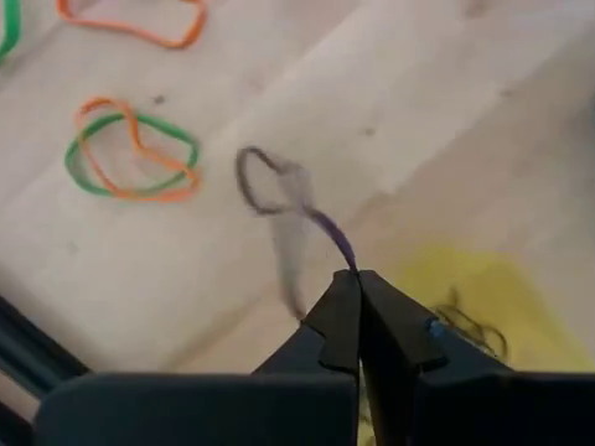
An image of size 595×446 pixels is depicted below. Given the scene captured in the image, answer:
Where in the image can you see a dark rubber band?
[280, 197]

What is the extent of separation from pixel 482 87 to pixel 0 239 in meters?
0.292

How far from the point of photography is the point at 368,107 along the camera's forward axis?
0.759 feet

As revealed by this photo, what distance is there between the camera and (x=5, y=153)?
0.225 m

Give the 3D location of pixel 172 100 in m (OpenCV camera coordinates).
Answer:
(-0.068, -0.067, 0.225)

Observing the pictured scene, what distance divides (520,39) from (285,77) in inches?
5.48

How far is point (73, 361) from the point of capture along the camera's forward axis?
249 mm

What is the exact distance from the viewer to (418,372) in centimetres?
5.8

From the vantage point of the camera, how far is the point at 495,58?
0.229 metres

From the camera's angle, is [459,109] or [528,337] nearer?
[459,109]

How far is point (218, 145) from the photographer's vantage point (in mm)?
231

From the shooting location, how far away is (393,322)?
7.4 cm

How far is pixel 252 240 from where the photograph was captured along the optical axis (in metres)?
0.243

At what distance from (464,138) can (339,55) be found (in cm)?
8.9

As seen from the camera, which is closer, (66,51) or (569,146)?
(66,51)

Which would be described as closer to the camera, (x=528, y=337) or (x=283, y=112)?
(x=283, y=112)

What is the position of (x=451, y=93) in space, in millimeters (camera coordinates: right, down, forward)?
(91, -76, 232)

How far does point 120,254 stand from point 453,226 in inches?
7.95
